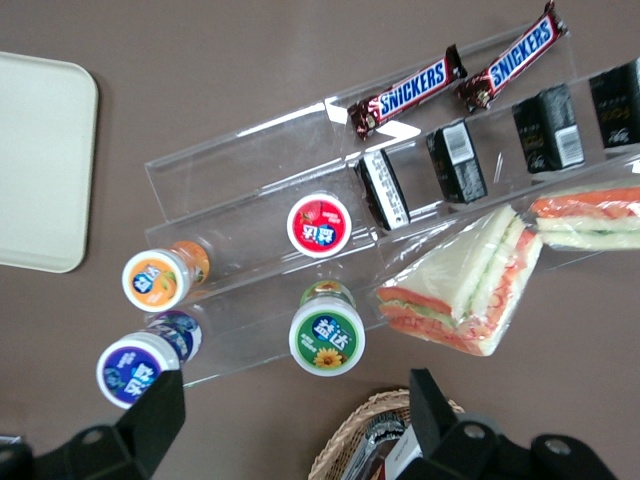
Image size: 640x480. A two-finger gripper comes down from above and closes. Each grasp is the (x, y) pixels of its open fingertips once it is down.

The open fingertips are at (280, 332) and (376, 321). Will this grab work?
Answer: Yes

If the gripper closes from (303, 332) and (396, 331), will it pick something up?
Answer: No

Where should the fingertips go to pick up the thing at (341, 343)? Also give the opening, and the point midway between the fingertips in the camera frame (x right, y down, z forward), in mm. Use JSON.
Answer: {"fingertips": [[280, 323], [375, 329]], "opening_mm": 75, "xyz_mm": [3, 67, 304]}

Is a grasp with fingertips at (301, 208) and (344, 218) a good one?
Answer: No

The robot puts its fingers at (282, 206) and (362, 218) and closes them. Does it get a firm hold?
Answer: Yes

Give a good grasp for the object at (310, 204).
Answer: [[284, 203], [356, 243]]

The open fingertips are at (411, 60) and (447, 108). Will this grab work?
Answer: Yes

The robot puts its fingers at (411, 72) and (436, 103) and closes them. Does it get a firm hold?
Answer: Yes

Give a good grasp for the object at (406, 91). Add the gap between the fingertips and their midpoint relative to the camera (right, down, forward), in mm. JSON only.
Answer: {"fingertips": [[408, 73], [424, 111]], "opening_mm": 49, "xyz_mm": [109, -177, 458]}

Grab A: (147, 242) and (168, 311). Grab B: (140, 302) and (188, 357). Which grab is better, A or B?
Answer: A

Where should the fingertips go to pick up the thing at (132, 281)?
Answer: [[149, 238], [185, 310]]

